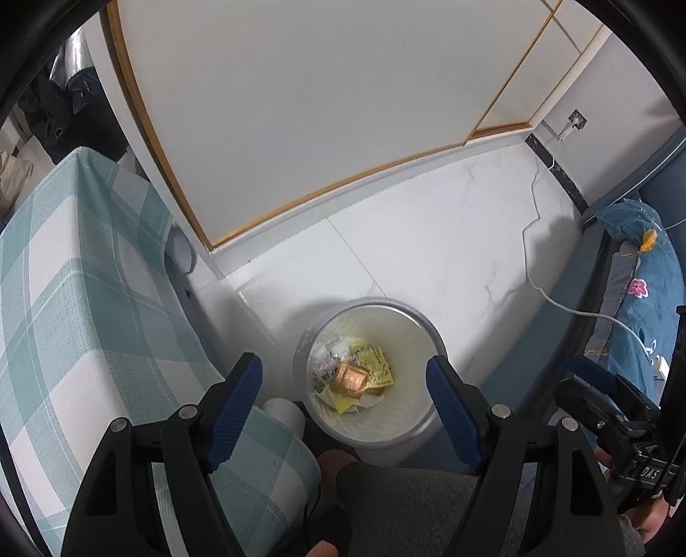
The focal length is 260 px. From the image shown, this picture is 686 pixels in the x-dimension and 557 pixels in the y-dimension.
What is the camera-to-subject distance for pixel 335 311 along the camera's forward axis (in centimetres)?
34.2

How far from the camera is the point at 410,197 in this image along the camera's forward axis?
714 mm

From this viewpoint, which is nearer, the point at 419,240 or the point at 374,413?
the point at 374,413

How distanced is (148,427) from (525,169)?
1.39 meters

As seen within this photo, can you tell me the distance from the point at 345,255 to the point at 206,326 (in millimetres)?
362

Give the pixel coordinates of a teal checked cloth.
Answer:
(77, 300)

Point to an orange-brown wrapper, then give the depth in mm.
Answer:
(350, 379), 486 mm

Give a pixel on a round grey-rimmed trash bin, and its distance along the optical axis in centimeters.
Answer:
(418, 319), 35.9 centimeters

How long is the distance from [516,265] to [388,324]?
1.935ft

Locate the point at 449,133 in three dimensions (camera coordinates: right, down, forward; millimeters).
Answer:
(290, -429, 574)

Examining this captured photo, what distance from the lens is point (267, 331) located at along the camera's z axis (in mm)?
550

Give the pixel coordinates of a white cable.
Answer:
(527, 274)

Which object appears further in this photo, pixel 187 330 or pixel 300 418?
pixel 300 418

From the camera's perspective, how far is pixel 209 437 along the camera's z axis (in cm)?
6.2

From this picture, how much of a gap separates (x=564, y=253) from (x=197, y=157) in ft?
4.01

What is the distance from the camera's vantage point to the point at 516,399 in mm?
382

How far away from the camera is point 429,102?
406mm

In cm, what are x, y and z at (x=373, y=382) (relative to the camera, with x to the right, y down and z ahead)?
(6.1, 17.6, 49.4)

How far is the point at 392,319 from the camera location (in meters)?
0.40

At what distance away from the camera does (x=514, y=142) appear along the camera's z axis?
923mm

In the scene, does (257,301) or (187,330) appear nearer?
(187,330)
